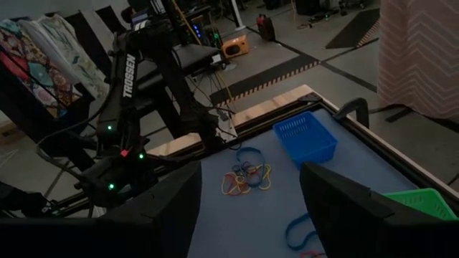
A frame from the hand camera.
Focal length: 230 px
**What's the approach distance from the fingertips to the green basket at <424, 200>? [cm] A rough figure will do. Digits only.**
22

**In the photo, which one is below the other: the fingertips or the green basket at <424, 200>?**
The green basket at <424, 200>.

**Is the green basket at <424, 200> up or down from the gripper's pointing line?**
down

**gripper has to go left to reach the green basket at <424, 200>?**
No.

